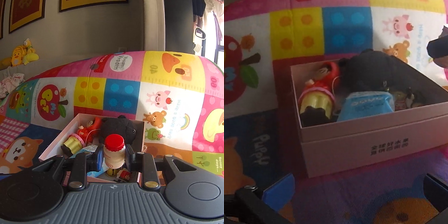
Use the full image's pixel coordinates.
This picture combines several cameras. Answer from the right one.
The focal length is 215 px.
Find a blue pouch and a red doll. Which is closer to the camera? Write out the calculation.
Blue pouch: pixel (366, 106), depth ≈ 25.7 cm
Red doll: pixel (319, 90), depth ≈ 29.9 cm
Depths: 25.7 < 29.9
Closer: blue pouch
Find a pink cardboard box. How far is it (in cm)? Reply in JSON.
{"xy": [380, 146], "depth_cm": 24.1}
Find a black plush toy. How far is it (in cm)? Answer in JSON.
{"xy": [372, 71], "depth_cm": 32.7}
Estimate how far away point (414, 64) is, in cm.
47.0
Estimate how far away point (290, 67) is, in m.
0.344
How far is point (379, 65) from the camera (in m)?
0.332
